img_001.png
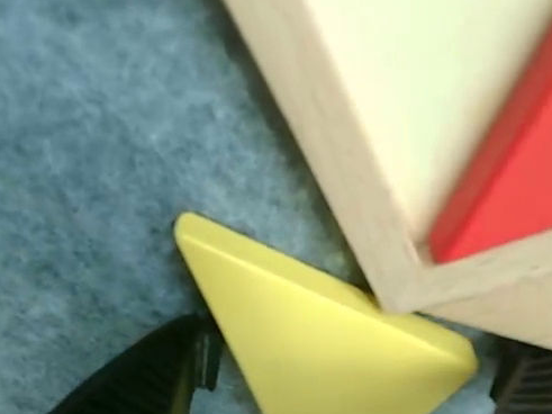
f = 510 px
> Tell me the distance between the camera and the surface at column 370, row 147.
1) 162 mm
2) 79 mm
2
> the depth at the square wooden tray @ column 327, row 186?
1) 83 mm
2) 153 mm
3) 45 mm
1
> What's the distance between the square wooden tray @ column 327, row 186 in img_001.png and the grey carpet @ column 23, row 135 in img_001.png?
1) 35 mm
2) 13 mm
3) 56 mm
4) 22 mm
3
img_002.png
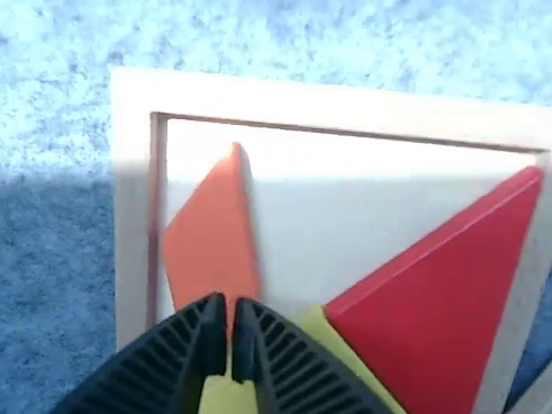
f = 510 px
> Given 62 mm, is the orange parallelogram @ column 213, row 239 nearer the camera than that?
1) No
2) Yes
1
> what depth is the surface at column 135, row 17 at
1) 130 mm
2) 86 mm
1
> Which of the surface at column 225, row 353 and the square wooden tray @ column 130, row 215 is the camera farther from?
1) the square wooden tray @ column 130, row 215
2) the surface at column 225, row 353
1
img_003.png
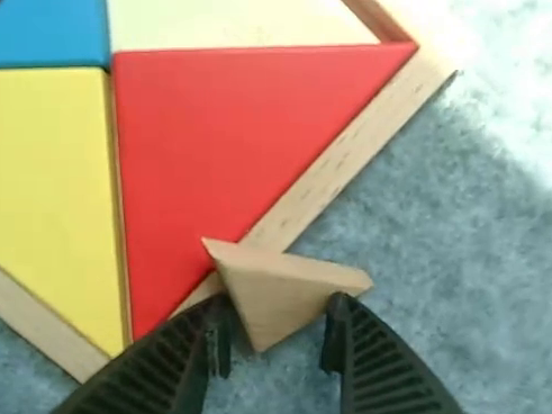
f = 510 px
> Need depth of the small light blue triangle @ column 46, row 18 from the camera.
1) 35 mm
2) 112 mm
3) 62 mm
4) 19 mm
2
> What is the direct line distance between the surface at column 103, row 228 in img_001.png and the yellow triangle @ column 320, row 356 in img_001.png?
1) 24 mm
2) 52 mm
2
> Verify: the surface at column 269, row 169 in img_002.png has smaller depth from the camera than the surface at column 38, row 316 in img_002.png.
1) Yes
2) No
1
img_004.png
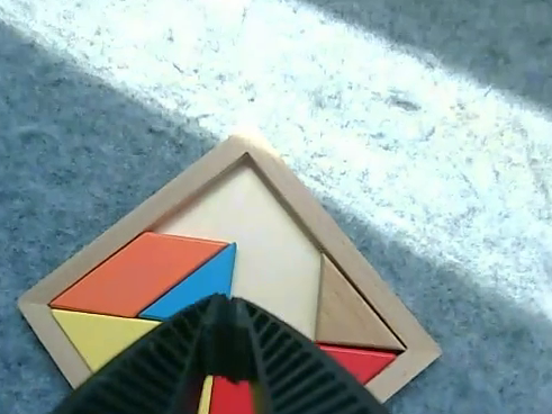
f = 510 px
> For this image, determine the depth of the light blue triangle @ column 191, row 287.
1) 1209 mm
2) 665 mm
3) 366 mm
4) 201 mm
4
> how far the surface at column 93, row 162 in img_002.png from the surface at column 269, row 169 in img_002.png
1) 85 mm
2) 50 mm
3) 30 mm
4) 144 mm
2
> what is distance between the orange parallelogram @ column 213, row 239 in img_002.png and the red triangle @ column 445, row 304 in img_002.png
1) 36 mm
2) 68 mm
2
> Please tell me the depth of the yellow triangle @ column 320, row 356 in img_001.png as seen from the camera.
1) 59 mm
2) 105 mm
2
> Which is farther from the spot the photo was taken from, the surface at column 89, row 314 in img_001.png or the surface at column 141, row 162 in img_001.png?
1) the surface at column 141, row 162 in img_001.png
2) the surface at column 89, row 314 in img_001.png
2
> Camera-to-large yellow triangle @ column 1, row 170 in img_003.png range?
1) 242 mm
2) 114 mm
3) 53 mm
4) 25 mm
2
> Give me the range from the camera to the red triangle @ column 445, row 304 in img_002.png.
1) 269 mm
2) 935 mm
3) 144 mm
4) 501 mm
3
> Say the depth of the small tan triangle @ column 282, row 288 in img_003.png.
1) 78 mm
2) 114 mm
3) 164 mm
2
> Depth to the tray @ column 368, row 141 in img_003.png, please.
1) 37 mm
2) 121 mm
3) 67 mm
2
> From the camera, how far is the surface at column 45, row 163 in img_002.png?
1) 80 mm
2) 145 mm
2
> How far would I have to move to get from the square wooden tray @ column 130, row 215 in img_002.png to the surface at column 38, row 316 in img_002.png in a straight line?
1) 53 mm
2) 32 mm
1
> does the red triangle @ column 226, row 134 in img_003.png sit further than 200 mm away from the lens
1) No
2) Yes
1
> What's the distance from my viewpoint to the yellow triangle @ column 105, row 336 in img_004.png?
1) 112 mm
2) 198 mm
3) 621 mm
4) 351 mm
2
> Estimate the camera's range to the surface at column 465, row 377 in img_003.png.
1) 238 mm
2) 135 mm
2
